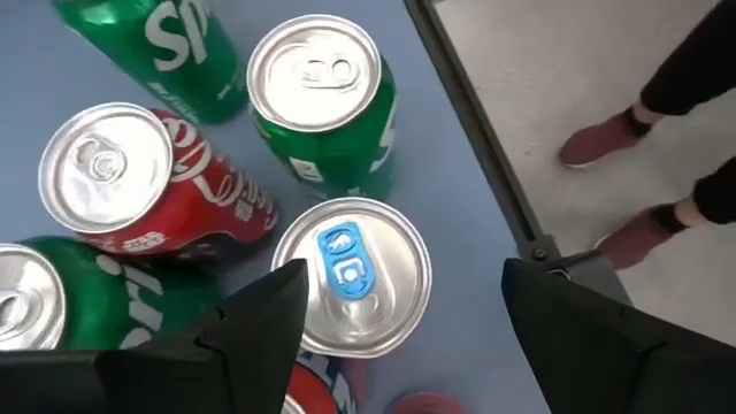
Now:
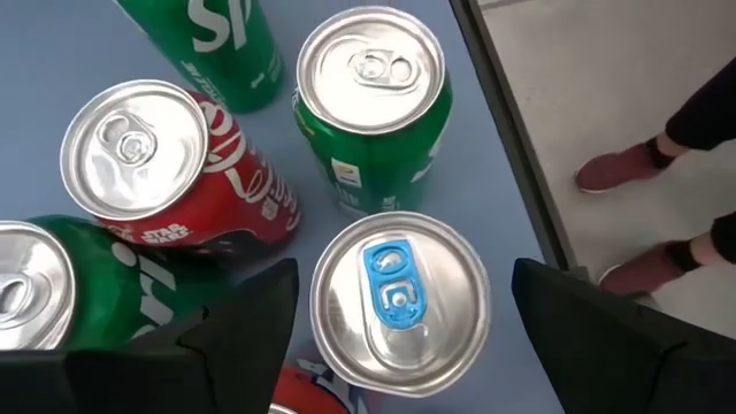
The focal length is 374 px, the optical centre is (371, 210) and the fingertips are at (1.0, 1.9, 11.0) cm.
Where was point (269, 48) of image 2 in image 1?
[232, 61]
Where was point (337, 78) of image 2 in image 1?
[285, 84]
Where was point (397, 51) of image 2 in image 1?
[336, 53]
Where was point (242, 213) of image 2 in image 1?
[214, 216]
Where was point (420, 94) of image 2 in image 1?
[361, 91]
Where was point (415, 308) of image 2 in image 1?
[365, 281]
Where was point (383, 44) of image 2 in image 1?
[323, 48]
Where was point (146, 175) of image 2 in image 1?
[120, 190]
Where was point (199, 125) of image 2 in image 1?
[164, 140]
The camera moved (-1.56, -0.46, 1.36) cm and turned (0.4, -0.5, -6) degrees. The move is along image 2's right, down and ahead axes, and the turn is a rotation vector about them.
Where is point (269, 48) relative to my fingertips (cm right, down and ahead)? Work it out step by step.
In image 1: (232, 61)
Lens distortion: small
Without the rotation = (232, 61) rotated by (-0.4, 0.5, 6) degrees = (252, 51)
Parallax in x = 252 - 269 = -17 px
Pixels from centre = 252 - 371 = -119 px
Depth = (focal length * move right - pixels from centre * move ahead) / parallax = (374 * (-1.56) - (-119) * 1.36) / (-17) = (-583.44 - (-161.84)) / (-17) = -421.6 / (-17) = 24.8 cm
Right of the camera = (x - centre x) * depth / focal length = (269 - 371) * 24.8 / 374 = -6.8 cm
Down from the camera = (y - centre y) * depth / focal length = (48 - 210) * 24.8 / 374 = -10.7 cm
Offset = (right, down, depth) - fingertips = (-6.8, -10.7, 24.8) - (1.0, 1.9, 11.0) = (-7.8, -12.6, 13.8) cm
Between the fingers? no
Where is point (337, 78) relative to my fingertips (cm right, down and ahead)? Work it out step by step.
In image 1: (285, 84)
Lens distortion: small
Without the rotation = (285, 84) rotated by (-0.4, 0.5, 6) degrees = (302, 79)
Parallax in x = 302 - 337 = -35 px
Pixels from centre = 302 - 371 = -69 px
Depth = (focal length * move right - pixels from centre * move ahead) / parallax = (374 * (-1.56) - (-69) * 1.36) / (-35) = (-583.44 - (-93.84)) / (-35) = -489.6 / (-35) = 14.0 cm
Right of the camera = (x - centre x) * depth / focal length = (337 - 371) * 14.0 / 374 = -1.3 cm
Down from the camera = (y - centre y) * depth / focal length = (78 - 210) * 14.0 / 374 = -4.9 cm
Offset = (right, down, depth) - fingertips = (-1.3, -4.9, 14.0) - (1.0, 1.9, 11.0) = (-2.3, -6.8, 3.0) cm
Between the fingers? no
